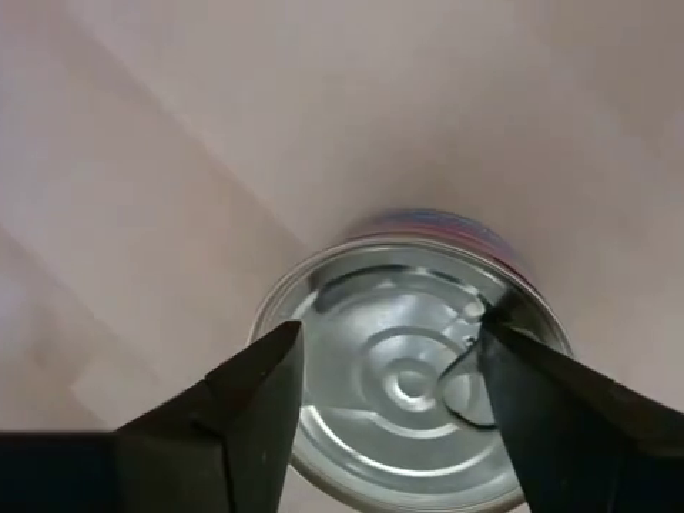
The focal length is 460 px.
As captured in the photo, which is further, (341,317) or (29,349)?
(29,349)

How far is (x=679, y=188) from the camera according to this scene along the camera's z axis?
0.134 meters

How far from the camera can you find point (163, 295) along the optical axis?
7.47 inches

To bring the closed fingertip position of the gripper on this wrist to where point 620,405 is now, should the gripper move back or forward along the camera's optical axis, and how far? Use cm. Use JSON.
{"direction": "back", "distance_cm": 4.4}

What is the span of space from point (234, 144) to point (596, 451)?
14.2 cm

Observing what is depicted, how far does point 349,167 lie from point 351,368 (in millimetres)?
69

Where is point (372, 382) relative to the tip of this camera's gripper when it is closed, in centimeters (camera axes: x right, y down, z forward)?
(-0.4, 1.4, 1.4)

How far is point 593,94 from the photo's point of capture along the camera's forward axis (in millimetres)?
133

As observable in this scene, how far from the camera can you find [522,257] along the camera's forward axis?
150mm

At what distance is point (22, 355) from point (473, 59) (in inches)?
9.22

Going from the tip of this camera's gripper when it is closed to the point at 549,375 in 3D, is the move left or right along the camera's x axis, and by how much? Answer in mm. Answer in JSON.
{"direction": "right", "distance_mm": 23}

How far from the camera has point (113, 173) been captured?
180 millimetres

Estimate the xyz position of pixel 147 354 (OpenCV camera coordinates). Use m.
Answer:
(-0.084, 0.042, 0.201)

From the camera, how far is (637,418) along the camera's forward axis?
0.202ft

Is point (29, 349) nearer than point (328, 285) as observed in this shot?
No

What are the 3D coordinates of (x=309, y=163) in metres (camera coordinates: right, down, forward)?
(-0.011, -0.032, 0.159)

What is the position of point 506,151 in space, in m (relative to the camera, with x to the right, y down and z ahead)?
(0.051, -0.033, 0.143)

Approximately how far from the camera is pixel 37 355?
21.7 centimetres

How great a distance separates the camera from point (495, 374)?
0.329 ft

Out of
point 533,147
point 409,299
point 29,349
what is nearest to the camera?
point 409,299

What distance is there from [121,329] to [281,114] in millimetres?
118

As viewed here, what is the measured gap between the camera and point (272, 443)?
0.078m

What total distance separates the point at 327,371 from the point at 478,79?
97 mm

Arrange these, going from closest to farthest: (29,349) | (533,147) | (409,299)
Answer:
(409,299) < (533,147) < (29,349)

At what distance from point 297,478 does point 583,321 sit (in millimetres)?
133

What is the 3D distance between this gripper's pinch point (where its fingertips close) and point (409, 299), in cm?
1.1

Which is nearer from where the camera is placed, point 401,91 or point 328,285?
point 328,285
